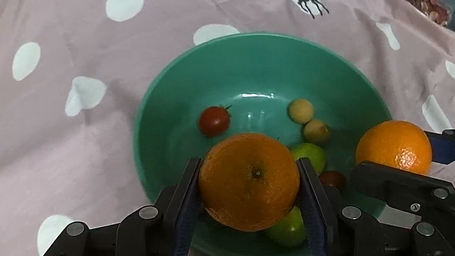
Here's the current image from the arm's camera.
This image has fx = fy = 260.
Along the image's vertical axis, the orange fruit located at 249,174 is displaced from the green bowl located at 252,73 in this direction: down.
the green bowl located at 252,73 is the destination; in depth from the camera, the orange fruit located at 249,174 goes farther
